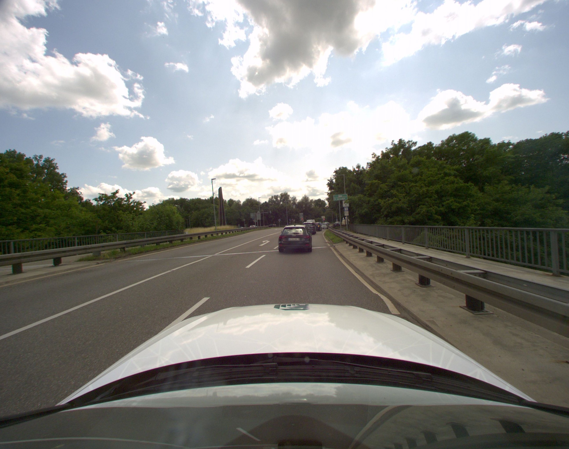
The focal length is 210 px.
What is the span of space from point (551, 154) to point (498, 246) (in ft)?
175

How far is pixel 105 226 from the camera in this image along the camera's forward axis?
1858 cm

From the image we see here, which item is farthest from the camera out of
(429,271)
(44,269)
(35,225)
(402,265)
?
(35,225)

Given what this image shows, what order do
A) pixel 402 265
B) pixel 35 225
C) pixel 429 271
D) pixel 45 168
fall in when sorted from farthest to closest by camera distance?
pixel 45 168 > pixel 35 225 > pixel 402 265 > pixel 429 271

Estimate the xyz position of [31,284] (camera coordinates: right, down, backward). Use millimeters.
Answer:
(-7020, 1640, -5825)

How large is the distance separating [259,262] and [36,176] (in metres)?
14.2

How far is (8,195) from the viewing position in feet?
37.4

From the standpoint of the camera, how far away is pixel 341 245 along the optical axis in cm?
1298

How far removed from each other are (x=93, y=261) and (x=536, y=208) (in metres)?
40.4

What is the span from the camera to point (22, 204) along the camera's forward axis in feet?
38.4

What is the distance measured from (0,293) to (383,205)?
2291 centimetres

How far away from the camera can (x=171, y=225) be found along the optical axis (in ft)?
65.7

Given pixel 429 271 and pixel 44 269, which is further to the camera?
pixel 44 269

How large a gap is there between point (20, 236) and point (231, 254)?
10.1 m

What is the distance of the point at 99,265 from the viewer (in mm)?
8516

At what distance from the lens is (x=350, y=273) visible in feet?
20.7

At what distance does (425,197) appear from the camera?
21825 mm

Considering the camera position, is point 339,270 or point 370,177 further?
point 370,177

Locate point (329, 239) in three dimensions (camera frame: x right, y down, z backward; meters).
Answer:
(3.43, 1.39, -17.83)

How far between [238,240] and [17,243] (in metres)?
13.1

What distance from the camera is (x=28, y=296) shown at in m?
4.81

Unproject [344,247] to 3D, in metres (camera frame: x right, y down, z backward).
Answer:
(3.19, 1.35, -12.02)

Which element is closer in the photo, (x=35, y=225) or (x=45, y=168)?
(x=35, y=225)
